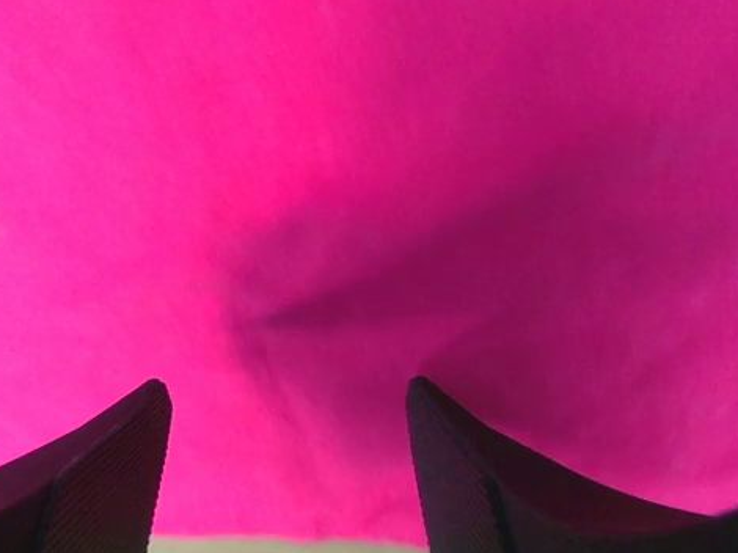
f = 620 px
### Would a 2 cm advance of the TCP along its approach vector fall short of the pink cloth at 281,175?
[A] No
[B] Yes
B

